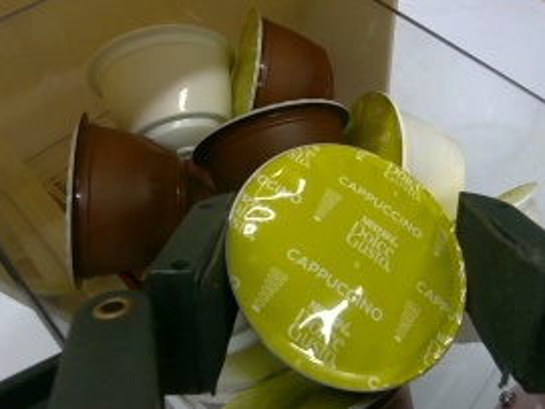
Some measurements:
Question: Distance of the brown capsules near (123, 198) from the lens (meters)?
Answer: about 0.117 meters

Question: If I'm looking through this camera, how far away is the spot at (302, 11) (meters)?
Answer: about 0.153 meters

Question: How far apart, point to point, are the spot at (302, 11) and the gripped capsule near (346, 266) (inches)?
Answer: about 4.2 inches

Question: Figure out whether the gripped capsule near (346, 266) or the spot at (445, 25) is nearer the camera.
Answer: the gripped capsule near (346, 266)

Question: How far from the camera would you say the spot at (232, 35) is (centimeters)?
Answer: about 16.6 centimeters

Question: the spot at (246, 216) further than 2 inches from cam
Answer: yes

